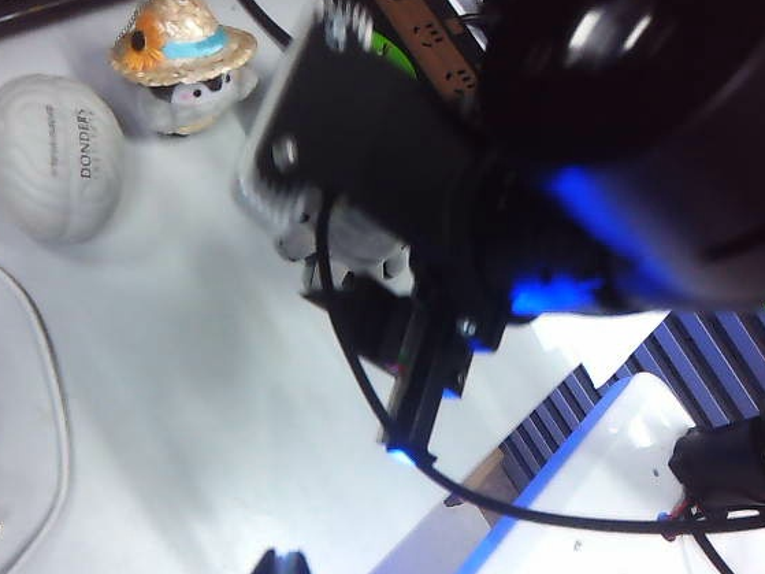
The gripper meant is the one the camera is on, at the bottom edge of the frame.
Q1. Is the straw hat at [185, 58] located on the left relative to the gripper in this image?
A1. Yes.

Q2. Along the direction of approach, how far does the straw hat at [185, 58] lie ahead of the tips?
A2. Roughly 26.4 centimetres.

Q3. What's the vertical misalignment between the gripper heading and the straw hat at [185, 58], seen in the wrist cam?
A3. 4.0 centimetres up.

